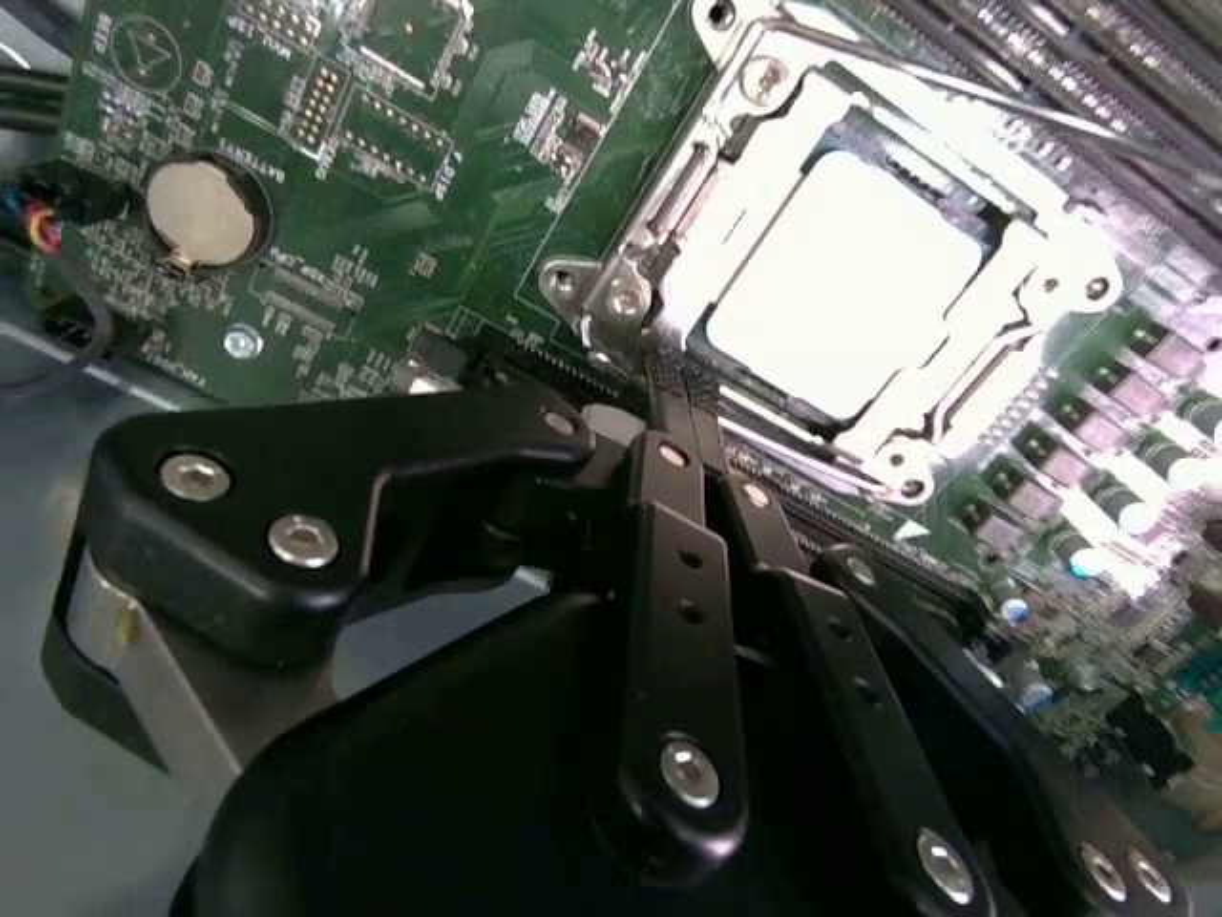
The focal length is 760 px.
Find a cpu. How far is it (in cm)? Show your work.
Position in the image: (850, 285)
Endpoints: (781, 386), (916, 197)
Size in the image = √((916 − 781)² + (386 − 197)²) = 232 px
Real size ≈ 4.3 cm
Depth = focal length × real size ÷ size in the image = 760 × 4.3 ÷ 232 = 14.1 cm
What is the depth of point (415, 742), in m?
0.063
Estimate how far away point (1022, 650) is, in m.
0.201
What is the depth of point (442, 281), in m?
0.155
